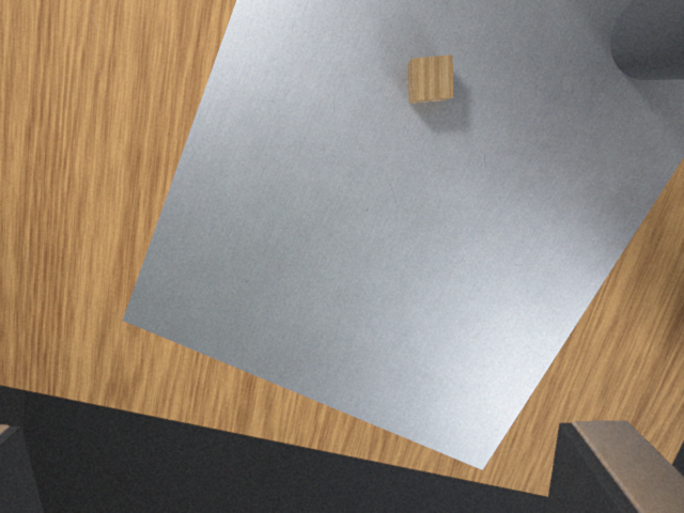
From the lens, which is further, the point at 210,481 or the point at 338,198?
the point at 210,481

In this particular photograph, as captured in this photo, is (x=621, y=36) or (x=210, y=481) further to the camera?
(x=210, y=481)

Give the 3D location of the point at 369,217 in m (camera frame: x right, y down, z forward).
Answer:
(0.022, -0.031, 0.362)

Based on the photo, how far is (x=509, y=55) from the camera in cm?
32.9

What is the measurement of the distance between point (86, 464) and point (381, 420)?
1.553 m

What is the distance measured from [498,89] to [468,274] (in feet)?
0.476

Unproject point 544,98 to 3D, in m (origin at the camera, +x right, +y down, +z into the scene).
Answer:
(0.152, -0.118, 0.337)

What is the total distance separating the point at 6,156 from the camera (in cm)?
35.5

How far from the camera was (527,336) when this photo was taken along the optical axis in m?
0.385

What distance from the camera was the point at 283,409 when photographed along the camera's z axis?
40.8 centimetres

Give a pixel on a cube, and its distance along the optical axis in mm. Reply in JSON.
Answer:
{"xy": [430, 78], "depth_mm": 309}

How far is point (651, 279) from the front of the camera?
0.371 m

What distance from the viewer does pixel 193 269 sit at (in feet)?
1.232

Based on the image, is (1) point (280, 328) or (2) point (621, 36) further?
(1) point (280, 328)

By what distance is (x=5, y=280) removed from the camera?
381 millimetres

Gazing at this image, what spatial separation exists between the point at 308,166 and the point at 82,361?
0.267 metres

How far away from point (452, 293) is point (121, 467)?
5.228ft

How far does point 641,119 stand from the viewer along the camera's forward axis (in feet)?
1.112
